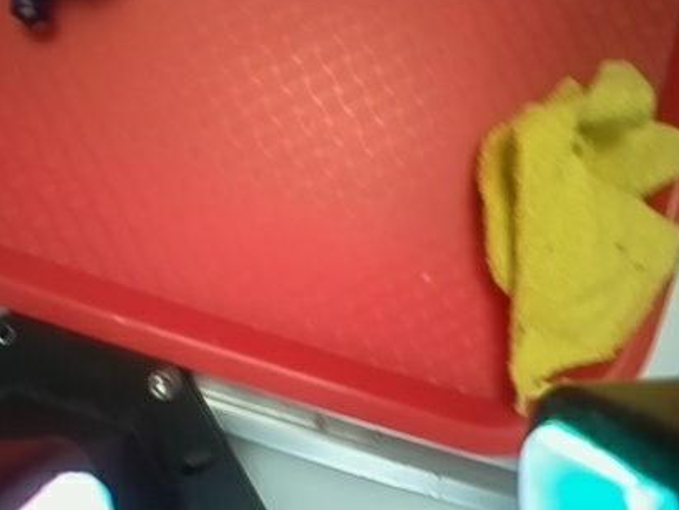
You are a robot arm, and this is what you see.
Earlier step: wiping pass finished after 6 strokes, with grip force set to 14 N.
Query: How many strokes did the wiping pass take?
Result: 6 strokes
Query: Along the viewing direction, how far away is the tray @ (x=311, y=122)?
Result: 21.6 cm
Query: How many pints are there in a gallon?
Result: There are 8 pints in a gallon.
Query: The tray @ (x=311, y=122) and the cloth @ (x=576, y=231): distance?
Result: 10.9 cm
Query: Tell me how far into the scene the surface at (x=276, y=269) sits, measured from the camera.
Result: 21.5 cm
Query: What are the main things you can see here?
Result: A tray, a cloth and gripper parts
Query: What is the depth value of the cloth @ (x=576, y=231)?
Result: 20.7 cm
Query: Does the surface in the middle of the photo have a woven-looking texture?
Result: Yes, it has a woven-looking texture.
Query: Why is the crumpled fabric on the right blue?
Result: It isn't blue; the crumpled fabric on the right is yellow.
